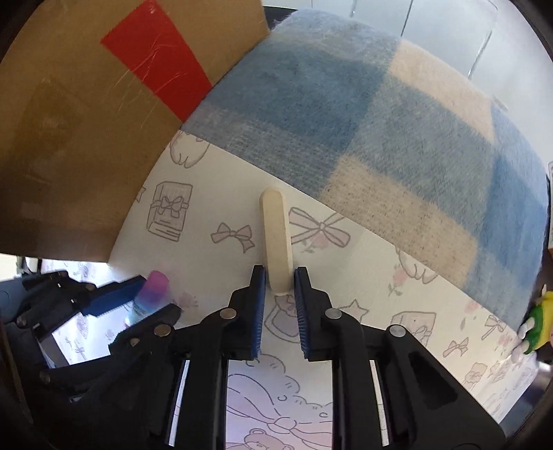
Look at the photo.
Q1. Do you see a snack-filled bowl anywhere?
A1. no

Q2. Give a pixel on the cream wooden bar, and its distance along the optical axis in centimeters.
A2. (274, 239), 12.5 cm

